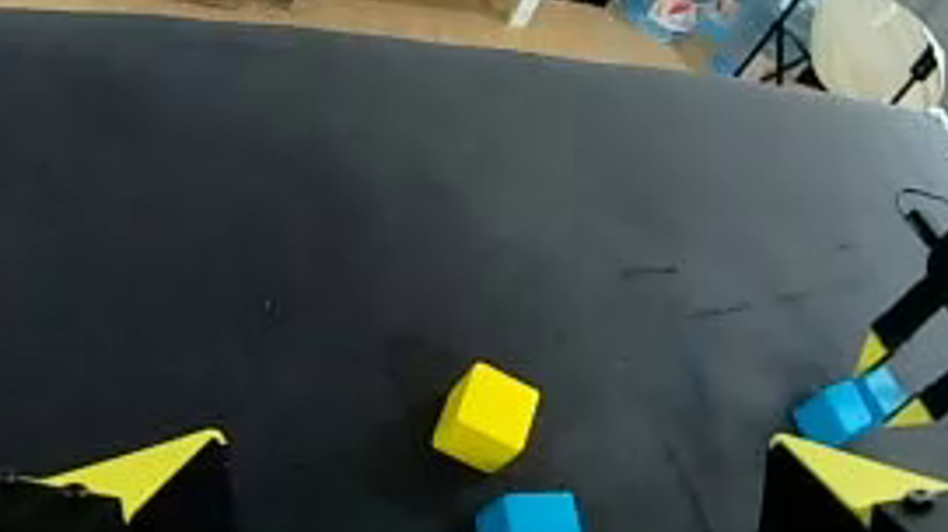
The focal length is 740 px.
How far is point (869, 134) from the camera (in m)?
0.69
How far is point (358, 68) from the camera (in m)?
0.43
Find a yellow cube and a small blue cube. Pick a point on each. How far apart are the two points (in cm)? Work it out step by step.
Yellow cube: at (480, 432), depth: about 27.1 cm
Small blue cube: at (526, 530), depth: about 25.0 cm
Gap in the image plane: about 3.7 cm
Depth gap = 27.1 - 25.0 = 2.1 cm
Straight-line distance = sqrt(gap in the image plane^2 + depth gap^2) = sqrt(3.7^2 + 2.1^2) = 4.3 cm
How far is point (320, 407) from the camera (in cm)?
28.2
